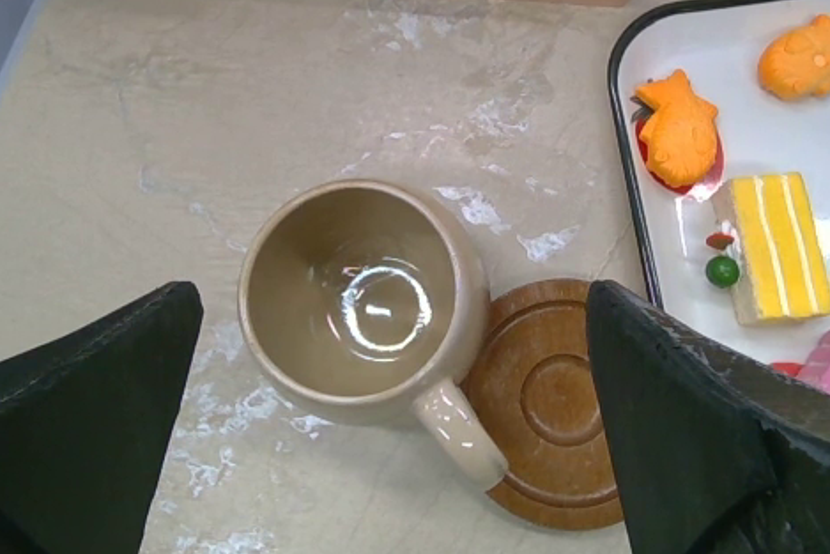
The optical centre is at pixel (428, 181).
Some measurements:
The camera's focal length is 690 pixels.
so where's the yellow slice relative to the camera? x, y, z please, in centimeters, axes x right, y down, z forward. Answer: (15.2, 2.9, 30.1)
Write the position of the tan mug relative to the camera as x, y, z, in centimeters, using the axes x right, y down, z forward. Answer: (-3.4, 5.7, 33.2)
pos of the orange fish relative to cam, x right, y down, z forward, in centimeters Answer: (19.2, -6.1, 33.6)
